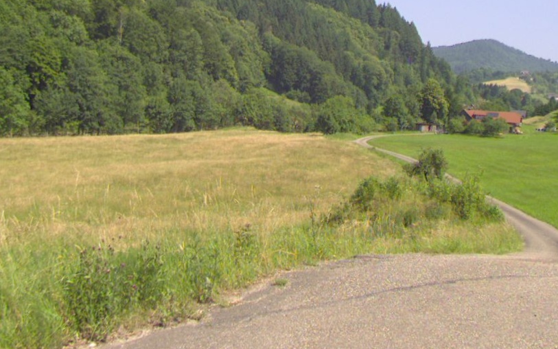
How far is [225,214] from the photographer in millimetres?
54217

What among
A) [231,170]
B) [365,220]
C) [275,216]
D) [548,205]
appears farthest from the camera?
[231,170]

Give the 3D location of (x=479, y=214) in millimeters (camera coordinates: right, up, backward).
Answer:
(11742, -2134, -42429)

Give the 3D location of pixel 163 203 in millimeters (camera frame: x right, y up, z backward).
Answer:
(-9251, -2195, -54077)

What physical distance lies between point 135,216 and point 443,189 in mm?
21076

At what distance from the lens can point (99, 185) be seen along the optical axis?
59.5 meters

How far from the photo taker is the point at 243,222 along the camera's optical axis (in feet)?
159

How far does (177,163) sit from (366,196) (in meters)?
38.6

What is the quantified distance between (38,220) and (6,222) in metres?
2.64

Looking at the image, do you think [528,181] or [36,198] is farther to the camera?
[528,181]

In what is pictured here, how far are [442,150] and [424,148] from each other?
1.98 meters

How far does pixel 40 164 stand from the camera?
3070 inches

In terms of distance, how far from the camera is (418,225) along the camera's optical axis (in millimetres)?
33221

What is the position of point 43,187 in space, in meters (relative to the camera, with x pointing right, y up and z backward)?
(-19.81, -1.14, -56.06)

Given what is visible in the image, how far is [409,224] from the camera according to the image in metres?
33.5

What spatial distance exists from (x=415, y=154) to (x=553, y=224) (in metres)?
35.0

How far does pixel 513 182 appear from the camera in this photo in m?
83.0

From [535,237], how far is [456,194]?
10.4 m

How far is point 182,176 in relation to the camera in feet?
222

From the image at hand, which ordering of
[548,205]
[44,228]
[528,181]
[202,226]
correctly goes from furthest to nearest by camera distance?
[528,181] > [548,205] > [202,226] > [44,228]

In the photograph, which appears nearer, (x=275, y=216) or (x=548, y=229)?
(x=548, y=229)

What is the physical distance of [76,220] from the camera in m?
45.0

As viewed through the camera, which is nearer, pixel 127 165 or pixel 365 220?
pixel 365 220
